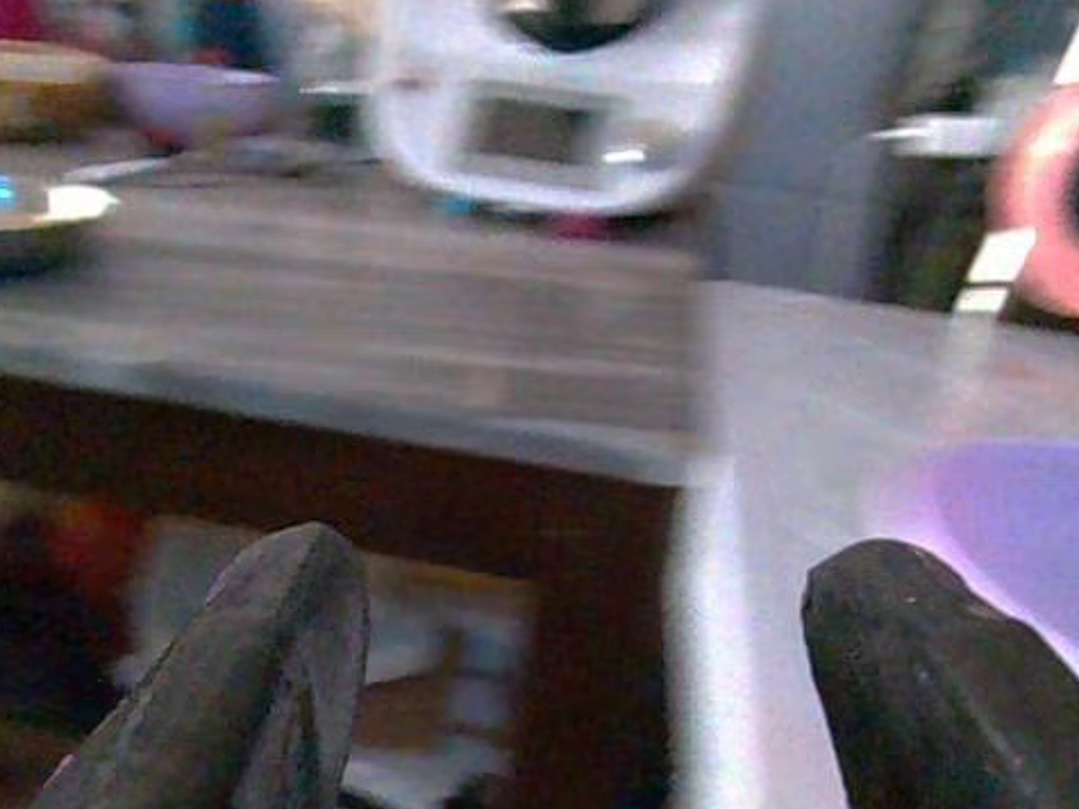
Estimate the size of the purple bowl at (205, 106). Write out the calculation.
Actual span ≈ 14.4 cm
Edge pixels: (122, 102), (278, 110)
Apparent span = √((278 - 122)² + (110 - 102)²) = 156 px
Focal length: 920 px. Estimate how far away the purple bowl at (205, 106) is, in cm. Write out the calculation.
Distance = focal length · actual span / apparent span = 920 · 14.4 / 156 = 84.9 cm
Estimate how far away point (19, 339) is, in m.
0.41
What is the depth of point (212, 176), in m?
0.81
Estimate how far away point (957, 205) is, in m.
0.76
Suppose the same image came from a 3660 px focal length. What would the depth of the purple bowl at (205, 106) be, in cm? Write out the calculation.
Distance = focal length · actual span / apparent span = 3660 · 14.4 / 156 = 337.8 cm
